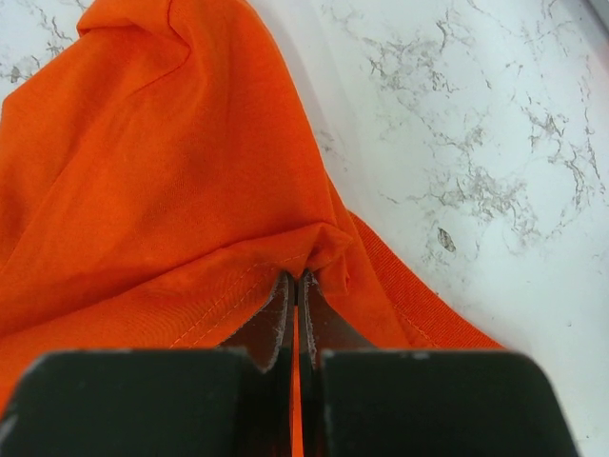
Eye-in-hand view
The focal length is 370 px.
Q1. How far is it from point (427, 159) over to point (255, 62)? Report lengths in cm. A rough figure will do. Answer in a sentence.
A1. The vector from point (427, 159) to point (255, 62) has a length of 9 centimeters.

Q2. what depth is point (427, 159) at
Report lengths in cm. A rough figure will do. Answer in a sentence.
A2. Seen from the camera, point (427, 159) lies at a depth of 17 centimeters.

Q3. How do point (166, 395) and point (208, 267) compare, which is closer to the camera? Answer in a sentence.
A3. Measured from the camera, the closer of point (166, 395) and point (208, 267) is point (166, 395).

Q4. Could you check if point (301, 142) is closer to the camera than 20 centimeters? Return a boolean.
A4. true

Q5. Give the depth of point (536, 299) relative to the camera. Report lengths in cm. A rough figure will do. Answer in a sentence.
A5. From the viewpoint of this photo, point (536, 299) is 17 centimeters away.

